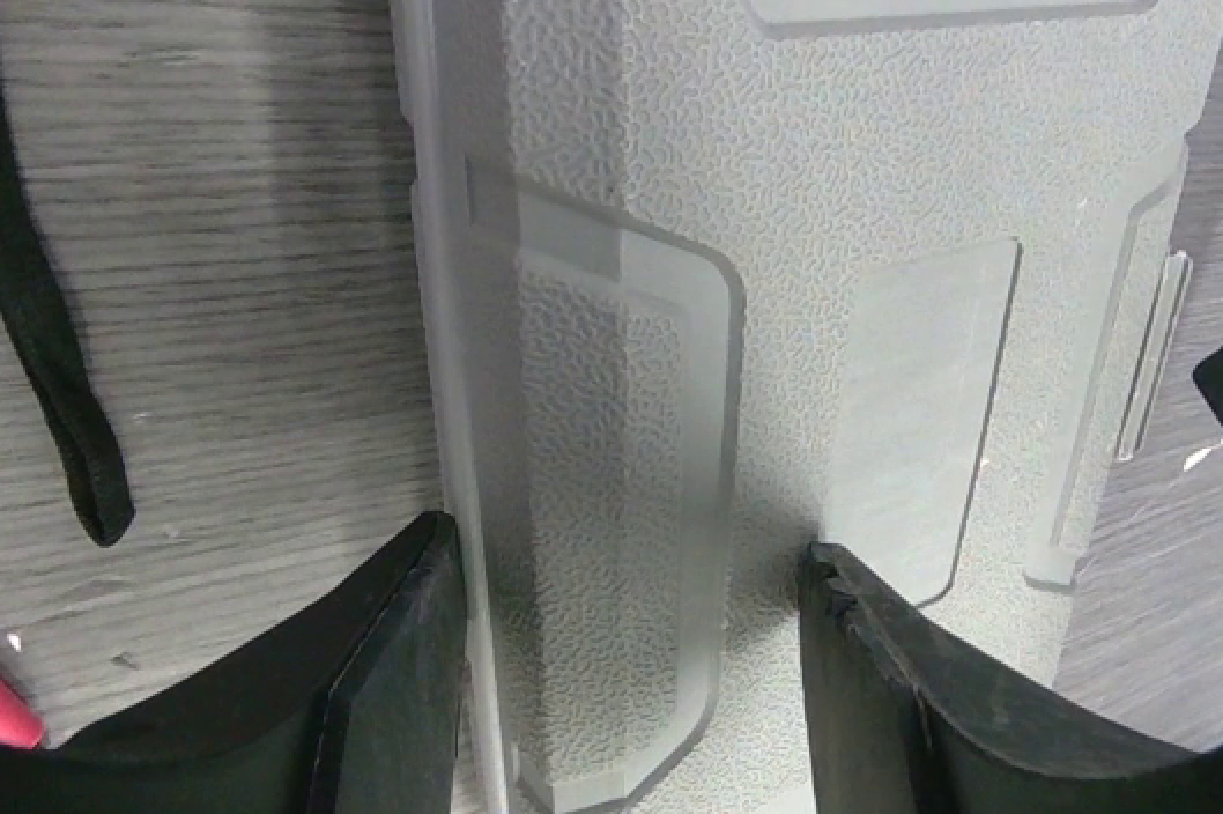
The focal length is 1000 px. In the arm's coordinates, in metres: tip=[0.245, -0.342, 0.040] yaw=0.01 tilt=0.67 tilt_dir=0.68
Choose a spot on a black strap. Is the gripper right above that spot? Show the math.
Black strap: pixel (26, 324)
Where the gripper would land: (635, 564)
Offset right in the picture ≈ -0.068 m
Offset up in the picture ≈ 0.043 m
Picture right, in the arm's axes = (cos(yaw), sin(yaw)) = (cos(0.01), sin(0.01)) = (1.000, 0.010)
Picture up, in the arm's axes = (-sin(yaw), cos(yaw)) = (-0.010, 1.000)
Move = offset right · picture right + offset up · picture up = -0.068 · (1.000, 0.010) + 0.043 · (-0.010, 1.000) = (-0.068, 0.042) m
New position = tip + move = (0.245, -0.342) + (-0.068, 0.042) = (0.177, -0.300) m
Length of the move = √((-0.068)² + 0.042²) = 0.080 m
Lined up (within 0.02 m)? 0.080 ≥ 0.02, so no
